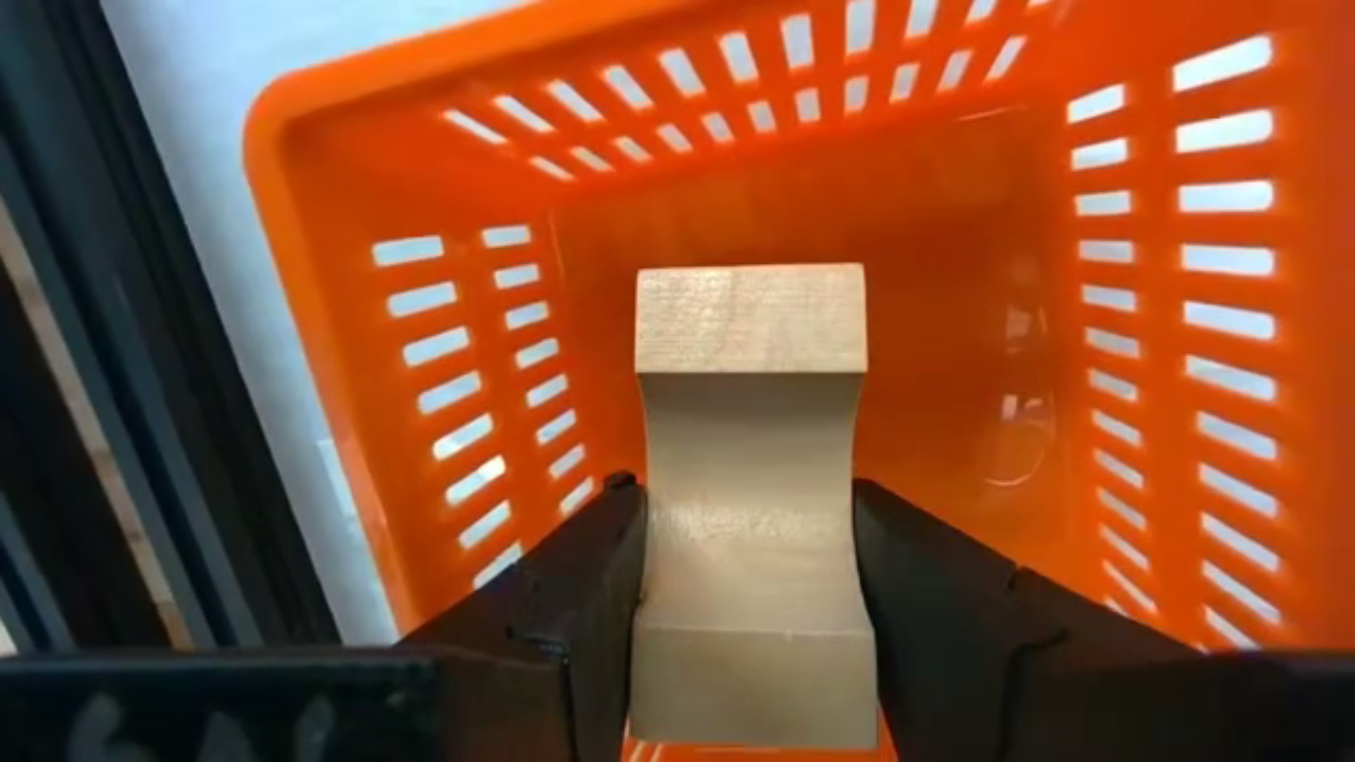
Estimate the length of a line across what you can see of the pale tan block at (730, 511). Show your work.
Physical size ≈ 2.7 cm
Edge pixels: (651, 511), (850, 511)
Apparent size = 850 - 651 = 199 px
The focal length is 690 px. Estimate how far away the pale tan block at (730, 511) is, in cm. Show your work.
Distance from the camera = focal length * physical size / apparent size = 690 * 2.7 / 199 = 9.4 cm
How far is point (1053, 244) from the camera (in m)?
0.117
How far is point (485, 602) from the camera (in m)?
0.067
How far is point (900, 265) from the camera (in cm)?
12.3
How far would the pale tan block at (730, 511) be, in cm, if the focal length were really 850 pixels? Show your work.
Distance from the camera = focal length * physical size / apparent size = 850 * 2.7 / 199 = 11.5 cm
